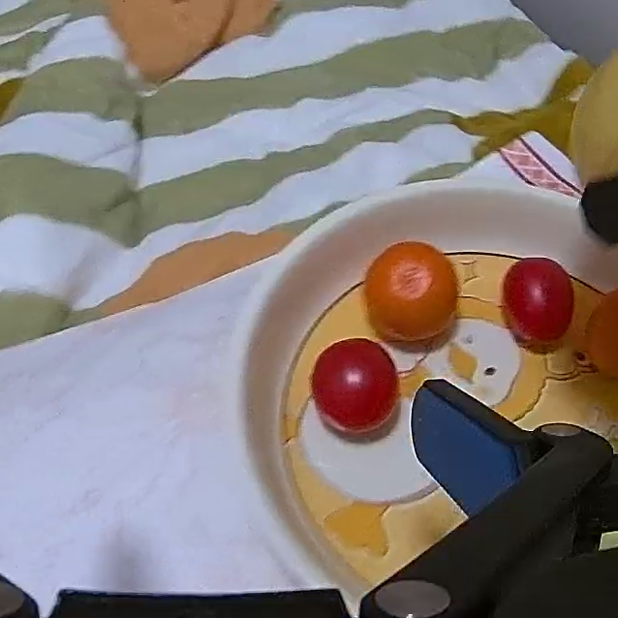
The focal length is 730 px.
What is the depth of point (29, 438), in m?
0.259
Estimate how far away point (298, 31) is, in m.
0.779
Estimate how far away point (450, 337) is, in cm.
27.1
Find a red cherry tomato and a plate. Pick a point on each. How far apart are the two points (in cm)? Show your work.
Red cherry tomato: pixel (353, 372), depth ≈ 23.7 cm
Plate: pixel (347, 508), depth ≈ 22.5 cm
Gap in the image plane ≈ 4.5 cm
Depth gap = 23.7 - 22.5 = 1.2 cm
Straight-line distance = sqrt(gap in the image plane^2 + depth gap^2) = sqrt(4.5^2 + 1.2^2) = 4.7 cm
